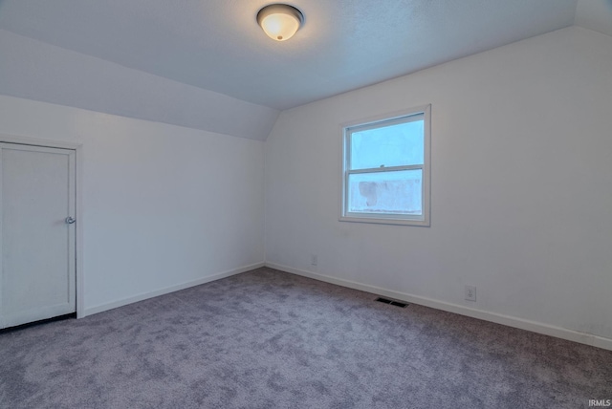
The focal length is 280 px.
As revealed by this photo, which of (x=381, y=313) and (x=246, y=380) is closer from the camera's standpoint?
(x=246, y=380)

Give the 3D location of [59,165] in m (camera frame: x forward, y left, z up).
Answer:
(2.66, 2.38, 0.37)

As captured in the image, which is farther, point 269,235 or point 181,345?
point 269,235

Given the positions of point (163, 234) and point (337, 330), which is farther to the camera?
point (163, 234)

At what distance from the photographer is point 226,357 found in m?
2.02

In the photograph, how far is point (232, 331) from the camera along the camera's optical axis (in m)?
2.42

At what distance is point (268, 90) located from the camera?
3387 mm

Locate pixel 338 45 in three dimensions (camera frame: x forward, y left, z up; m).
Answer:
(2.36, -0.28, 1.36)

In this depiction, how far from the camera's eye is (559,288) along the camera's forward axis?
224 centimetres

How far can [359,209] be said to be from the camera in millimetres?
3557

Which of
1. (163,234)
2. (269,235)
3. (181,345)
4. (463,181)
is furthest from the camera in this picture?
(269,235)

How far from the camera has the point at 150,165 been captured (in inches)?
128

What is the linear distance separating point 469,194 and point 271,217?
285 centimetres

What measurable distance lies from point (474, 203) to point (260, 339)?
2.31 meters

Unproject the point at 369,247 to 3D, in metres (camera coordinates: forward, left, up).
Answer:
(3.37, -0.78, -0.52)

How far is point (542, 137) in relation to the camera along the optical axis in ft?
7.52

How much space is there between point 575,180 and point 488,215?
2.13ft

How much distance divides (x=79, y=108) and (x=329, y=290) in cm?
333

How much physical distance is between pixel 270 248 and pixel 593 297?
3.70m

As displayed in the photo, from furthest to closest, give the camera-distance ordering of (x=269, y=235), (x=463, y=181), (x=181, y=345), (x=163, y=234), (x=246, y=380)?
(x=269, y=235) → (x=163, y=234) → (x=463, y=181) → (x=181, y=345) → (x=246, y=380)

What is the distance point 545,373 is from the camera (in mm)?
1810

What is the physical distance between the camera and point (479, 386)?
1.70 metres

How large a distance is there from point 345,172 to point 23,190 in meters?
3.29
